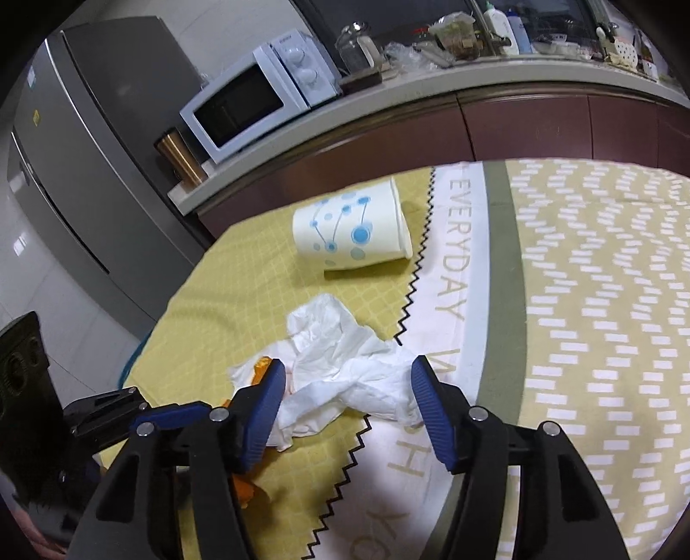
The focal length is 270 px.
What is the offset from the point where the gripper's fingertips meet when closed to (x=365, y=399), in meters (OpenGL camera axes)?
(0.008, -0.012, 0.010)

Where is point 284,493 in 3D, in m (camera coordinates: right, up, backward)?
(-0.033, -0.105, -0.111)

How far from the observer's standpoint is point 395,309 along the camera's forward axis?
16.2 cm

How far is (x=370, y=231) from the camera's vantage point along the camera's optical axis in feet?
0.534

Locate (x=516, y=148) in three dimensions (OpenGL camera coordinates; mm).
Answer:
(366, 321, -413)

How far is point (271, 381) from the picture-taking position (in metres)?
0.100

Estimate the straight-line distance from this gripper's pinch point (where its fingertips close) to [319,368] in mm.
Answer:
16

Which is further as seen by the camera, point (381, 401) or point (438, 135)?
point (438, 135)

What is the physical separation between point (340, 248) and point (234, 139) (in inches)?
29.06

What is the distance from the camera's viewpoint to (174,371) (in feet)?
0.747

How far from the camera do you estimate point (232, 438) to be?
6.8 centimetres

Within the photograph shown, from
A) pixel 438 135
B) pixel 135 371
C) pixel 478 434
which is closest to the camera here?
pixel 478 434

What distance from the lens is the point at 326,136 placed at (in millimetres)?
476

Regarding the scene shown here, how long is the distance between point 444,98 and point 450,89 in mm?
26

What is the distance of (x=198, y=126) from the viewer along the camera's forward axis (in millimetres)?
606

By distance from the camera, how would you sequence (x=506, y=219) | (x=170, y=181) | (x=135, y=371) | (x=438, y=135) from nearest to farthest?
1. (x=506, y=219)
2. (x=135, y=371)
3. (x=438, y=135)
4. (x=170, y=181)

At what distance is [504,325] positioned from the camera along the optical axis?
121 millimetres

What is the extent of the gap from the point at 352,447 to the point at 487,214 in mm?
183

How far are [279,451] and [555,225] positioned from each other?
232mm

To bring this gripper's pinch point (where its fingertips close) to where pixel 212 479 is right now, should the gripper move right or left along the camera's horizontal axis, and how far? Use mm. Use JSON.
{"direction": "left", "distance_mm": 35}

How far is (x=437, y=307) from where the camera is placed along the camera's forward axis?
0.148m

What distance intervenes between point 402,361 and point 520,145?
1.867 feet

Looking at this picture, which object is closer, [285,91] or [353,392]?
[353,392]

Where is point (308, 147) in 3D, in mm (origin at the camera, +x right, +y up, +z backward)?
(-79, 321, -496)

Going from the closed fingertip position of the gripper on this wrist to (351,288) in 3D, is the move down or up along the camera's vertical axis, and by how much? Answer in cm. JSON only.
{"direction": "up", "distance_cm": 4.3}

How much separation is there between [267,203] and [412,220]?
50.6 centimetres

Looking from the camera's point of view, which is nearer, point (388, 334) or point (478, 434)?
point (478, 434)
